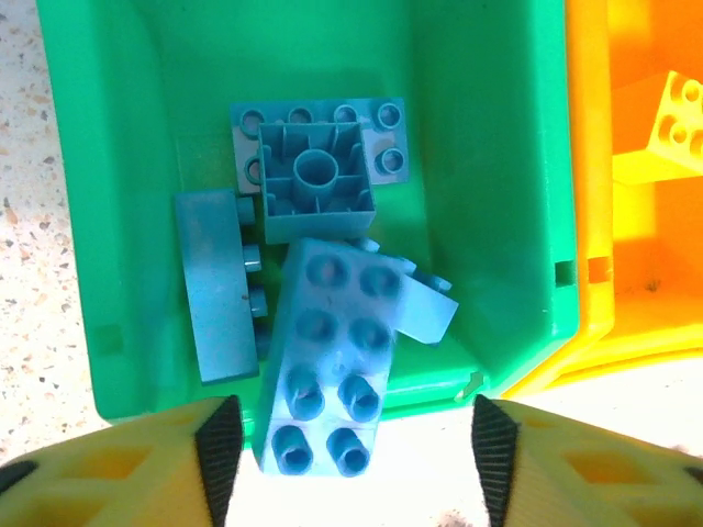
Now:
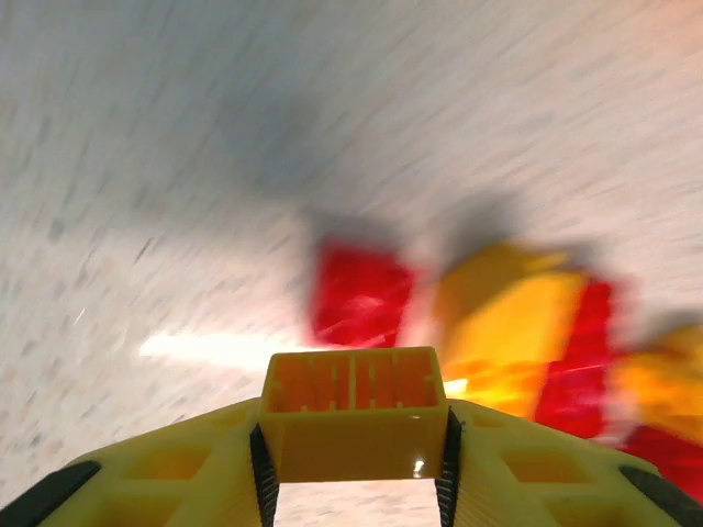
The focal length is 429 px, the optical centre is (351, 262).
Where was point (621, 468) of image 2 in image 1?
on the gripper
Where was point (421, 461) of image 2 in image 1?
moved
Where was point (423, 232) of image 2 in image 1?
out of view
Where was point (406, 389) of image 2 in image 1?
moved
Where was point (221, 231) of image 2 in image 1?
out of view
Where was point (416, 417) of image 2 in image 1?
moved
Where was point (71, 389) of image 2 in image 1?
out of view
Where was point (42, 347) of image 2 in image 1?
out of view
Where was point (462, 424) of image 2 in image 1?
on the gripper
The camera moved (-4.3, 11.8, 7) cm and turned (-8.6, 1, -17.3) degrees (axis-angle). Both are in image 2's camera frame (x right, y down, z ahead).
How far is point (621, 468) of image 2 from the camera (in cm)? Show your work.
Same point in image 1: it moves with the camera, so can't triangulate
Depth by eye: about 6.1 cm
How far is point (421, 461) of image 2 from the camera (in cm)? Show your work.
Same point in image 1: it moved, so can't triangulate
Depth by eye: about 7.9 cm
